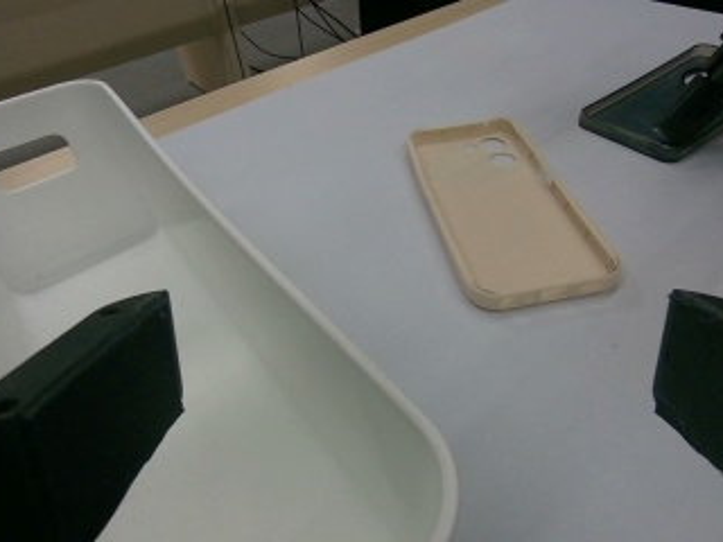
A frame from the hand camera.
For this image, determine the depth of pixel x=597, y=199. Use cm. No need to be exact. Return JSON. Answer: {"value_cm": 30}
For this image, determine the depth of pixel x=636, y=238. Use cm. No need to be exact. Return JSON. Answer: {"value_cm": 27}
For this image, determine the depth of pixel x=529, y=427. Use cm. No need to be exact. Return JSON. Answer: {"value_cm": 20}
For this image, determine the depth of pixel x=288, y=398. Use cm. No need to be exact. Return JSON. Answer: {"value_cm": 21}
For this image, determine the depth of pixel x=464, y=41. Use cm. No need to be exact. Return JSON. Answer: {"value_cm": 50}
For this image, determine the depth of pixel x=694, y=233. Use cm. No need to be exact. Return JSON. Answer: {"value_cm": 27}
